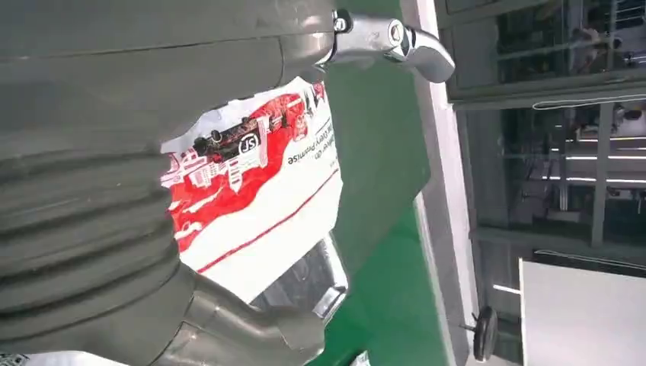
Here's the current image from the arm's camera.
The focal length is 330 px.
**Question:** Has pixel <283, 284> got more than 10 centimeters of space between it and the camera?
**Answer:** yes

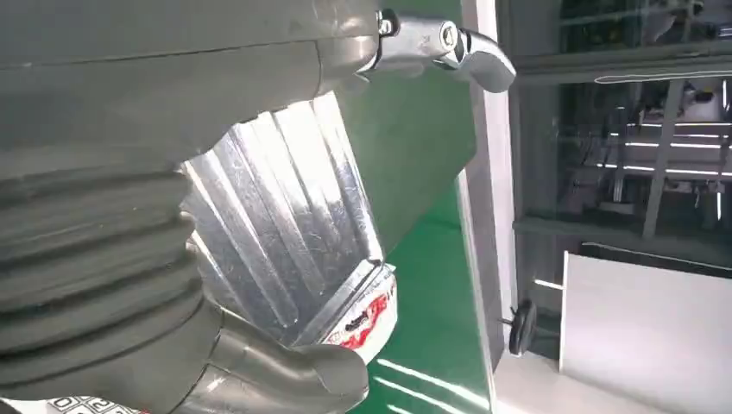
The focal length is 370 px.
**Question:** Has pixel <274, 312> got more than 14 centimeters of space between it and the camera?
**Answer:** yes

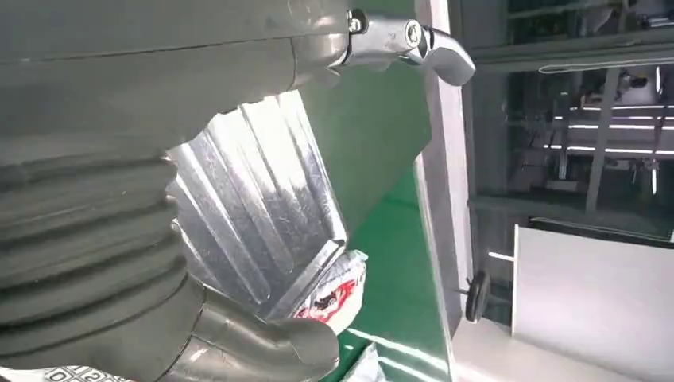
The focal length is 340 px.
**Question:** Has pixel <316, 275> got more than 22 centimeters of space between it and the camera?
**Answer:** yes

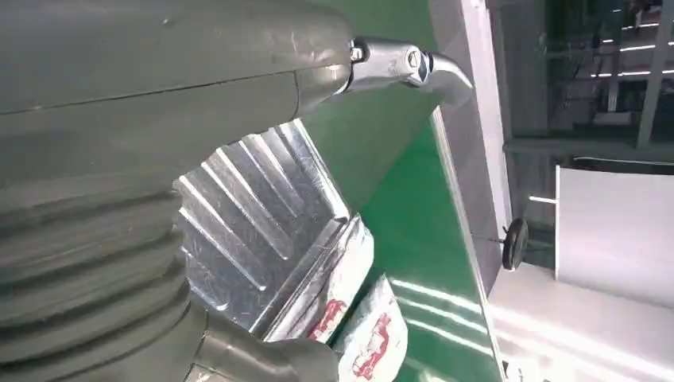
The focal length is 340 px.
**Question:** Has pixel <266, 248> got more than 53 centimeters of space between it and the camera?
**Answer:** no

